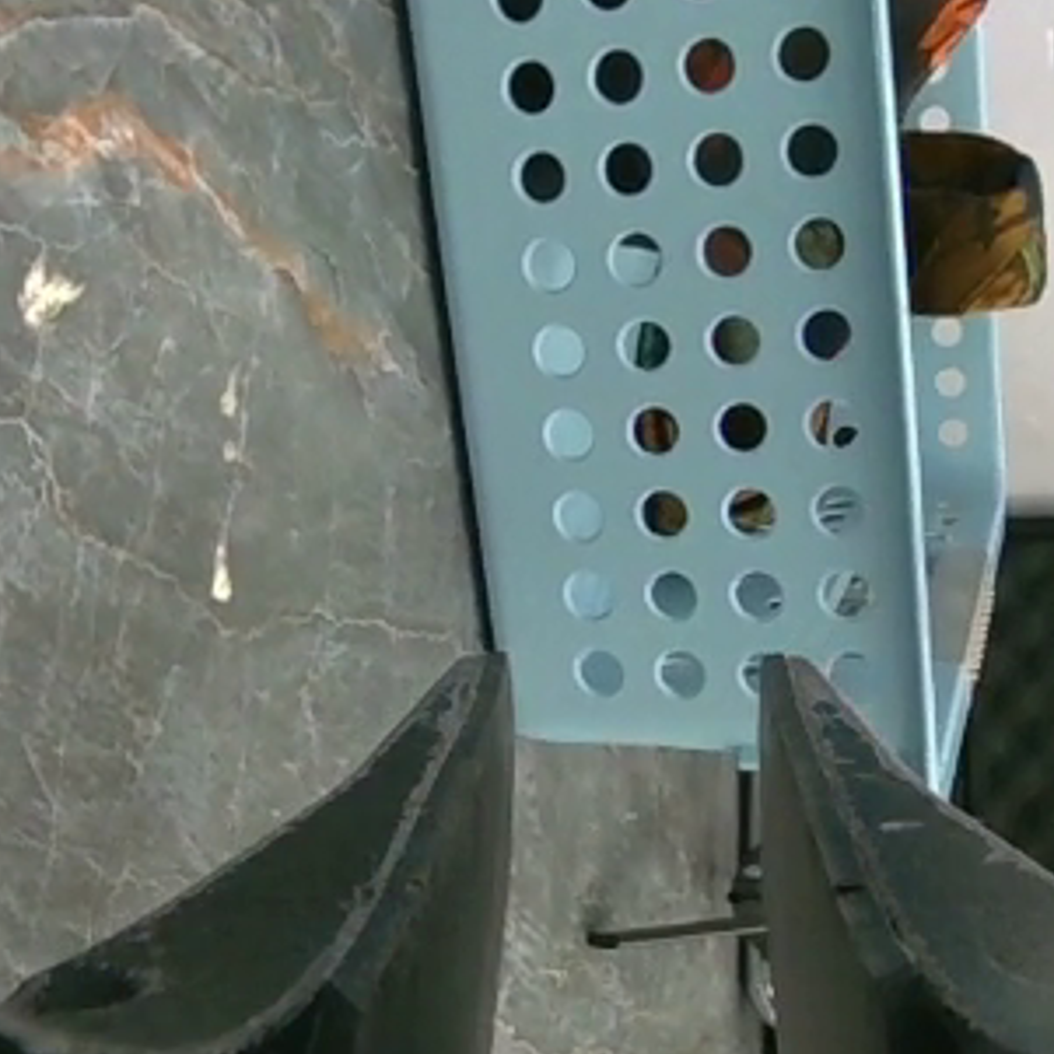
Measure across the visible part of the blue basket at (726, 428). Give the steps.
Physical size ≈ 7.9 cm
Edge pixels: (443, 254), (894, 193)
Size in the image = √((894 − 443)² + (254 − 193)²) = 455 px
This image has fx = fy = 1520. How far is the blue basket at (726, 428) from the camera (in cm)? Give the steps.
Distance from the camera = focal length × physical size ÷ size in the image = 1520 × 7.9 ÷ 455 = 26.4 cm
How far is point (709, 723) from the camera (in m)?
0.27
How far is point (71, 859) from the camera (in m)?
0.17
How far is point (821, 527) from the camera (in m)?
0.26
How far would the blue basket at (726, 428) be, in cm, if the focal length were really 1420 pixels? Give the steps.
Distance from the camera = focal length × physical size ÷ size in the image = 1420 × 7.9 ÷ 455 = 24.7 cm
